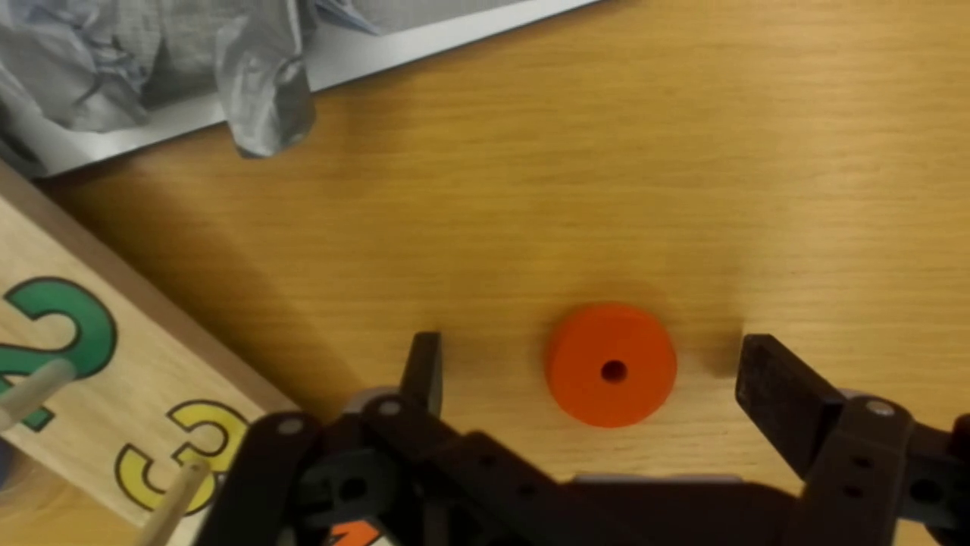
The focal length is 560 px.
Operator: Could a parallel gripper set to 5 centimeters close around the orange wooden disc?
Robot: yes
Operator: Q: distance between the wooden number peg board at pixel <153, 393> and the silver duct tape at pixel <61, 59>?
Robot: 8.0 centimeters
